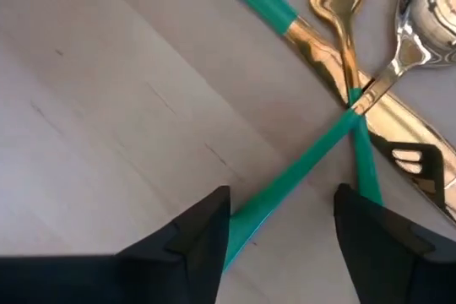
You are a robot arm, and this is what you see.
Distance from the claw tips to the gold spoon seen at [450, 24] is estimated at 8.7 centimeters.
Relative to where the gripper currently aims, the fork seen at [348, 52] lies 2.3 centimeters right and 5.4 centimeters up.
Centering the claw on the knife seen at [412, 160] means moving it 4.9 centimeters right and 1.5 centimeters up.
